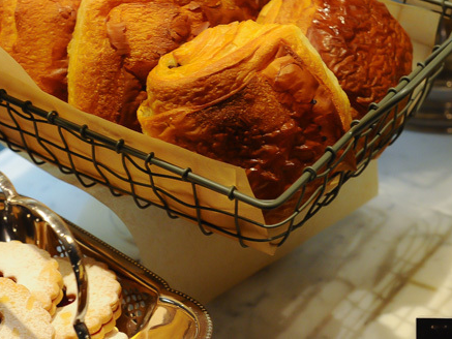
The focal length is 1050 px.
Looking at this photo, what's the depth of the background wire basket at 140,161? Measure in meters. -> Roughly 0.592 meters.
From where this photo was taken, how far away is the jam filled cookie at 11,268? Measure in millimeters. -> It's roughly 611 millimeters from the lens.
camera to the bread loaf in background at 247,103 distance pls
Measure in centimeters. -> The bread loaf in background at 247,103 sits about 56.8 centimeters away.
